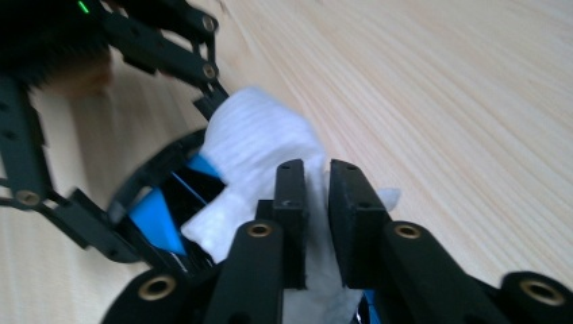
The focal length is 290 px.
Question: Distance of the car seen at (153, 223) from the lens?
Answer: approx. 12.7 cm

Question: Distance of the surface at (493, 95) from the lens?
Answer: approx. 20.6 cm

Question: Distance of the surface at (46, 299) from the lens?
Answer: approx. 13.5 cm

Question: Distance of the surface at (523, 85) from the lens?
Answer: approx. 21.1 cm

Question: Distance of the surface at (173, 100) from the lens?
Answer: approx. 20.2 cm

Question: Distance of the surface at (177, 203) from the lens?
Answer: approx. 13.1 cm

